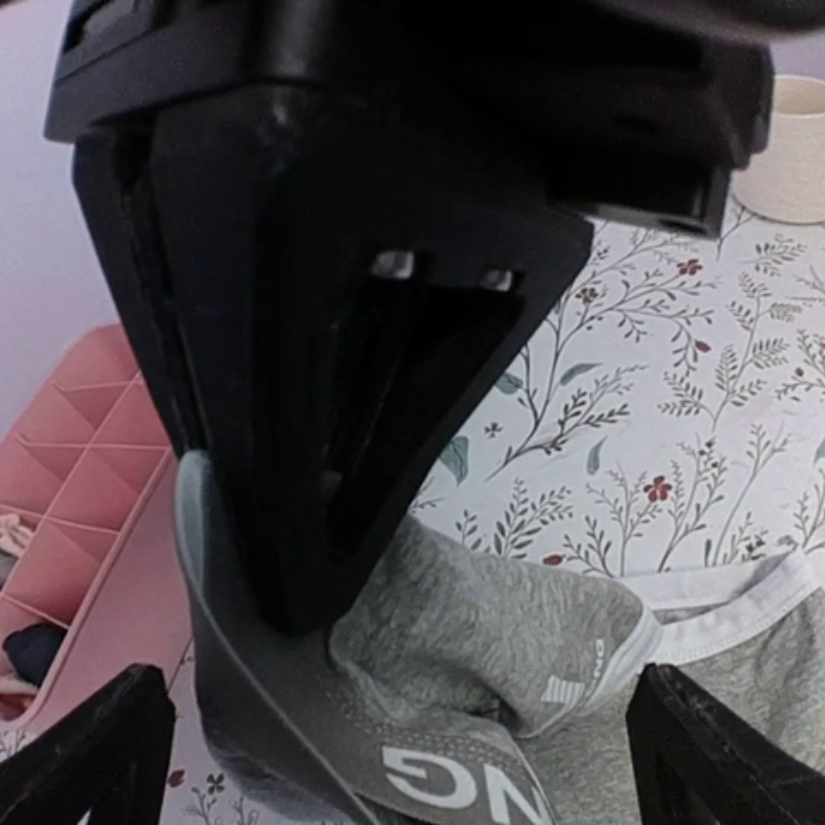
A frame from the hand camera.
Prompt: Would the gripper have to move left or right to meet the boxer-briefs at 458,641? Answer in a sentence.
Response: The boxer-briefs at 458,641 is positioned to the gripper's right.

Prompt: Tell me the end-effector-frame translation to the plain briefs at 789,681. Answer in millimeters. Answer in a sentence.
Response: Using the gripper's own axes, the move from the fingertips to the plain briefs at 789,681 is 142 mm right, 75 mm down and 44 mm forward.

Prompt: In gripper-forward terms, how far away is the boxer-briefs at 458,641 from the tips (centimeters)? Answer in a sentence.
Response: The forward offset of the boxer-briefs at 458,641 from the gripper's fingertips along the tool axis is 2.1 cm.

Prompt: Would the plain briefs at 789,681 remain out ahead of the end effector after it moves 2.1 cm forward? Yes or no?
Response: Yes.

